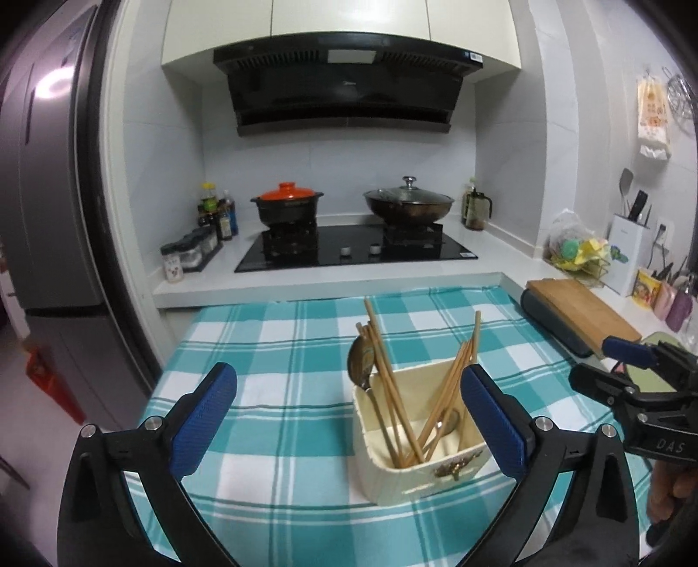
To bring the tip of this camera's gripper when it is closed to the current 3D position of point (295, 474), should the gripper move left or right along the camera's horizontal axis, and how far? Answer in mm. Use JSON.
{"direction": "left", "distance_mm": 68}

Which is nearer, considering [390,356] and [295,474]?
[295,474]

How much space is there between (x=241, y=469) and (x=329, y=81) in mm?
1097

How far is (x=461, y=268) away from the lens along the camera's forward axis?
2.383ft

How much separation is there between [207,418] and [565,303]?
70.8cm

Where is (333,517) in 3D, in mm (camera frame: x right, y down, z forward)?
(-16, 274, 237)

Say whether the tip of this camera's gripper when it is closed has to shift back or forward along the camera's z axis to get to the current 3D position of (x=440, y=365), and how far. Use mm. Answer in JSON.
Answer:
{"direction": "forward", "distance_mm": 183}

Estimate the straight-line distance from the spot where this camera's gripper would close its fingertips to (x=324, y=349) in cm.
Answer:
40.7

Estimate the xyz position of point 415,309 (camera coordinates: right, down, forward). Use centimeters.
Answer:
(16.7, 5.1, 64.3)

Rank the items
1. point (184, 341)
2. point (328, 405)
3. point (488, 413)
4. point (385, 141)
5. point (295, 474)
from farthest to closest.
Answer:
1. point (385, 141)
2. point (184, 341)
3. point (328, 405)
4. point (295, 474)
5. point (488, 413)

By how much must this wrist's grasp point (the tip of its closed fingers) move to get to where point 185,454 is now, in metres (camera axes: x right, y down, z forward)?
(-0.051, 0.018, -0.068)

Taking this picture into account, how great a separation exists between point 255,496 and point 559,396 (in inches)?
20.69

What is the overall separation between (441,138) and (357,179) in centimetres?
44.6

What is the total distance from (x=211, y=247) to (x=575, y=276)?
1.288 m

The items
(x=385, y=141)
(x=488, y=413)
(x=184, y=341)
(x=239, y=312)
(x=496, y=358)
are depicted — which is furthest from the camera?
(x=385, y=141)

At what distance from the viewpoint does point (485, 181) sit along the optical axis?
1047 millimetres

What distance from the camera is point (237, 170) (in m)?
1.031

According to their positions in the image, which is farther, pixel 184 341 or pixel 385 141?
pixel 385 141

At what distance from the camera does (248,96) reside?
0.750 meters

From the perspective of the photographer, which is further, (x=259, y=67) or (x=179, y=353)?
(x=259, y=67)

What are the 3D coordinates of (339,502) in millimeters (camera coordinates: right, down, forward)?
(-9, 264, 257)

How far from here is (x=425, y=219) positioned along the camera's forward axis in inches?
32.87

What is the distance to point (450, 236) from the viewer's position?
1.001 m

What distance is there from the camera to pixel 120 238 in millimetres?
493

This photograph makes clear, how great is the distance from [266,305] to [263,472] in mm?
442

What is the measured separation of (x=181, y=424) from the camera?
2.56 inches

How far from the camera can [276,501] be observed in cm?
25.3
